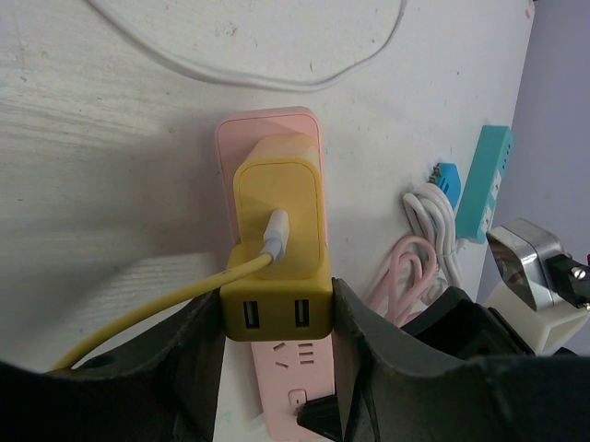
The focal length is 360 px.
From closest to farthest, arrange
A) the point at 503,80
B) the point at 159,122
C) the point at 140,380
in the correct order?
the point at 140,380 < the point at 159,122 < the point at 503,80

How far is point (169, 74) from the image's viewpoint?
0.152m

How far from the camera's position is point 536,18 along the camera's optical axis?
0.628m

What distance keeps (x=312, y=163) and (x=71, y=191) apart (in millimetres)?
92

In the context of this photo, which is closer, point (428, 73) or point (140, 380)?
point (140, 380)

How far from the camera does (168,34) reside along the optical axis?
0.487 feet

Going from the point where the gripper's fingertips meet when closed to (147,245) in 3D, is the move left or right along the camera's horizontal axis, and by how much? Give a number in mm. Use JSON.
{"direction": "left", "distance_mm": 60}

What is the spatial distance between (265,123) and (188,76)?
0.131ft

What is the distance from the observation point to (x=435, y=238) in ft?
1.187

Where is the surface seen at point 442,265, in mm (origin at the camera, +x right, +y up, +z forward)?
(157, -46, 398)

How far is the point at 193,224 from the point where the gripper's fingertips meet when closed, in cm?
5.7

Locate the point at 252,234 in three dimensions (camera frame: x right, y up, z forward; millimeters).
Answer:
(-17, -4, 124)

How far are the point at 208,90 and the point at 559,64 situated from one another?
2.253 ft

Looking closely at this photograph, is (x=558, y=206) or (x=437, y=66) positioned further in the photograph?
(x=558, y=206)

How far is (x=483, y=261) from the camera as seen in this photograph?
0.643 m

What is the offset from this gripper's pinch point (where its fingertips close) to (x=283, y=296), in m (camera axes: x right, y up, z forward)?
(0.002, 0.000, -0.026)

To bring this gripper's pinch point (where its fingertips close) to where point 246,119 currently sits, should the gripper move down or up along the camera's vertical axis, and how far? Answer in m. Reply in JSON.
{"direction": "up", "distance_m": 0.071}

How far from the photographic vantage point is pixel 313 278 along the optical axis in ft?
0.415

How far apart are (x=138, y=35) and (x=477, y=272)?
62.4 centimetres

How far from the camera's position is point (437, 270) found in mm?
401

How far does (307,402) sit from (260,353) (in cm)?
4.9

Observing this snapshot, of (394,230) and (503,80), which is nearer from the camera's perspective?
(394,230)

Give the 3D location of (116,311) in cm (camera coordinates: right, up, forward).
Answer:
(-8.0, -3.8, 15.5)

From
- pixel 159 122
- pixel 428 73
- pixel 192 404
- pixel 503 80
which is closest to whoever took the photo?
pixel 192 404

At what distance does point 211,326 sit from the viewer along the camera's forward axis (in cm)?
11.1

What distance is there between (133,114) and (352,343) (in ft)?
0.401

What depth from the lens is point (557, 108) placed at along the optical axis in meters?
0.609
